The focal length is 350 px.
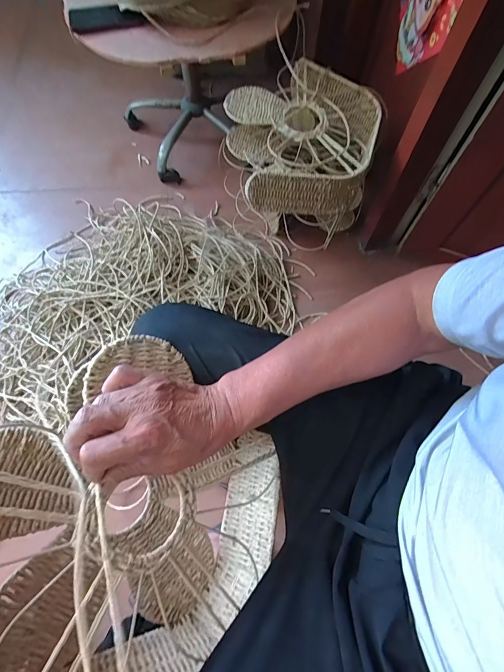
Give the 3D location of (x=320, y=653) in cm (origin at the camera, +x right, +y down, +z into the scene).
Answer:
(6.7, 30.9, 34.1)

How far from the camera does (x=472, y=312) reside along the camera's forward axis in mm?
295

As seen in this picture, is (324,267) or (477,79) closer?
(477,79)

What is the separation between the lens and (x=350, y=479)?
39.5 cm

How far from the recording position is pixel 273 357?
36.5cm

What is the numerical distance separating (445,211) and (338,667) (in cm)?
94.8

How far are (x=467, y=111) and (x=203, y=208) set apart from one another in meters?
0.70

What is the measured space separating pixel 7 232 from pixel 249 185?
2.542 ft

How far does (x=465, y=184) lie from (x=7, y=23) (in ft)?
6.17

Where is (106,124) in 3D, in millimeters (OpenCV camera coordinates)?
(-473, -687, 1138)

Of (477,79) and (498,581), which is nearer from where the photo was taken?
(498,581)

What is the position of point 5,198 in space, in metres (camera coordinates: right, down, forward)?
(-0.757, -0.424, 1.078)

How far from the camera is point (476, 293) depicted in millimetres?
293

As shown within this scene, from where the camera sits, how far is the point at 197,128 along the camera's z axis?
1.10 metres

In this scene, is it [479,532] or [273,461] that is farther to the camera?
[273,461]

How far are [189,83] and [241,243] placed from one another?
1.565 ft

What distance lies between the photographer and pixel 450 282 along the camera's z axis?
1.057 feet

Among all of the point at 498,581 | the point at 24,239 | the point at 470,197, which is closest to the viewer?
the point at 498,581

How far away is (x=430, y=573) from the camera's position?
282 millimetres

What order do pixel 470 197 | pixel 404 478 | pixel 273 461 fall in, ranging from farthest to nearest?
pixel 470 197
pixel 273 461
pixel 404 478

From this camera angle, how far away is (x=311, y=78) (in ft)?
2.61

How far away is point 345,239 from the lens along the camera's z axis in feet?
3.34

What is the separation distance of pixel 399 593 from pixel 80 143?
1.36m
